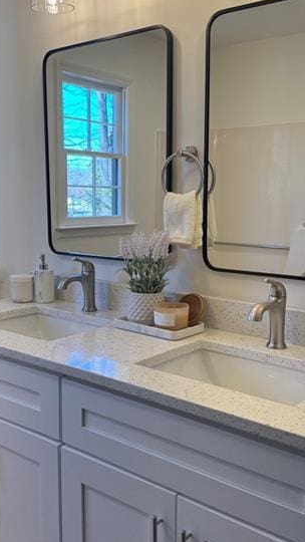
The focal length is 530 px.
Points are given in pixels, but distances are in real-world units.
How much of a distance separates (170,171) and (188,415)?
0.91 metres

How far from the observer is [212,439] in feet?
3.59

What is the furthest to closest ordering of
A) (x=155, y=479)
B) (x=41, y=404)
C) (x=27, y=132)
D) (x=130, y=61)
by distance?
(x=27, y=132) → (x=130, y=61) → (x=41, y=404) → (x=155, y=479)

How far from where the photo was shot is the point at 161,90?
176cm

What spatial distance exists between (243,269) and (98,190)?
26.3 inches

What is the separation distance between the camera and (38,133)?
2190mm

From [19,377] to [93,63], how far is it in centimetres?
117

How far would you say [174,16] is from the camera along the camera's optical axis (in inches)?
67.4

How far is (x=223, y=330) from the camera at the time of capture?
169 centimetres

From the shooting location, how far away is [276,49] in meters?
1.51

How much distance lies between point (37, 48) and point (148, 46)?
1.97 ft

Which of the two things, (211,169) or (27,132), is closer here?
(211,169)

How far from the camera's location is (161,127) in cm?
178

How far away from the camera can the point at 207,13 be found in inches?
64.3

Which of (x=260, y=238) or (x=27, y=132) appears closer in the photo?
(x=260, y=238)

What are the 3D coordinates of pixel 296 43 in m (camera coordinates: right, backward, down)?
(0.40, -1.47, -0.63)

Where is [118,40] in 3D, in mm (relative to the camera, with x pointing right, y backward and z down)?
(-118, -1862, -810)

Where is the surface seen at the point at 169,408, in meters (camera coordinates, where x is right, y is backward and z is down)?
(0.04, -1.16, 0.30)

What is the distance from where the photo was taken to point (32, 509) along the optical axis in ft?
5.05

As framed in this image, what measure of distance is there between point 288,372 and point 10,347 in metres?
0.78

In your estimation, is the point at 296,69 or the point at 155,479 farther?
the point at 296,69

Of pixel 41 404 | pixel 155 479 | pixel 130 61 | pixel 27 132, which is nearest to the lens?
pixel 155 479

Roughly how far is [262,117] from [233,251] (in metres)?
0.41
